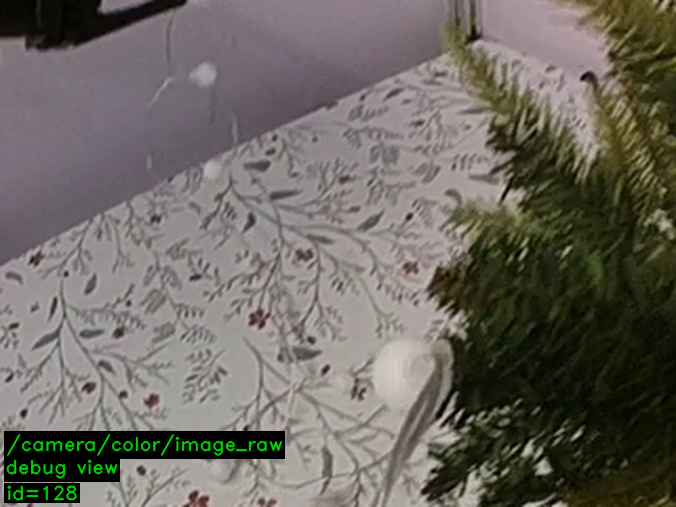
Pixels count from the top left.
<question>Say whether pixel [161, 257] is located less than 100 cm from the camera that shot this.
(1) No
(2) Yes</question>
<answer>2</answer>
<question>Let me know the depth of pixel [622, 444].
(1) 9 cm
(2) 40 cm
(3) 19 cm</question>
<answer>3</answer>
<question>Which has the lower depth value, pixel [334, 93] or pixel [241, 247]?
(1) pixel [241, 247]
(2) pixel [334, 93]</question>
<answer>1</answer>
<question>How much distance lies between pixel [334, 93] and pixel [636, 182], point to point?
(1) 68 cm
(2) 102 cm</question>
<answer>1</answer>
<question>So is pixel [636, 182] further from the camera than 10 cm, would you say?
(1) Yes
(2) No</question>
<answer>1</answer>
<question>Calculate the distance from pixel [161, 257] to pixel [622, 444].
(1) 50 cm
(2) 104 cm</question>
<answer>1</answer>
